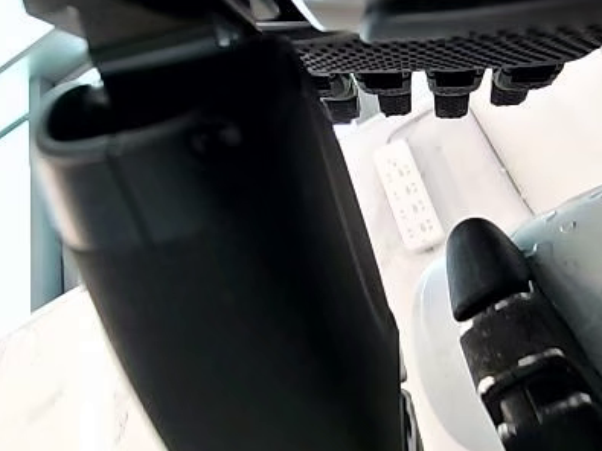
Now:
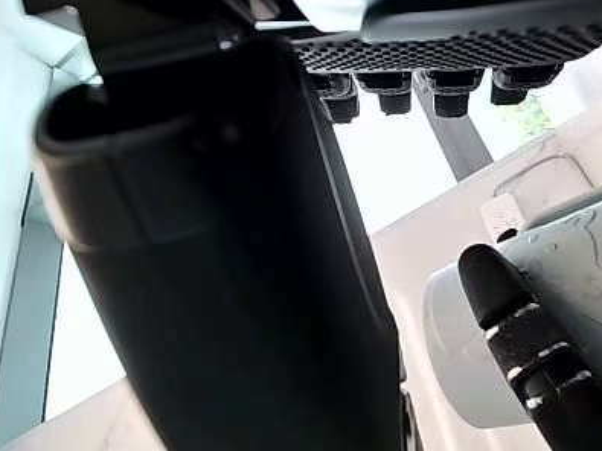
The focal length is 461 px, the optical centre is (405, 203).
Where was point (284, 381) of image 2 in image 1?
on the gripper
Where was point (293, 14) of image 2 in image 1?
on the gripper
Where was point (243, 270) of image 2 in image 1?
on the gripper
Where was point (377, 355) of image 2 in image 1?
on the gripper
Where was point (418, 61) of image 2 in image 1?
on the gripper
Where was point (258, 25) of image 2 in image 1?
on the gripper
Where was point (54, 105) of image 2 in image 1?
on the gripper
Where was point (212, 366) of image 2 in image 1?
on the gripper
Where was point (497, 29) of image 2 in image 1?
on the gripper
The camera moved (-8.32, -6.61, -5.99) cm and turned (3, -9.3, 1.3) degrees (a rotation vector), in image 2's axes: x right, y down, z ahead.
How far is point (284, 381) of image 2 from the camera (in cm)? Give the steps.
Same point in image 1: it moves with the camera, so can't triangulate
Estimated depth ~ 5.8 cm
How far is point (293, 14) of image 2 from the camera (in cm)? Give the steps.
Same point in image 1: it moves with the camera, so can't triangulate
Estimated depth ~ 6.3 cm
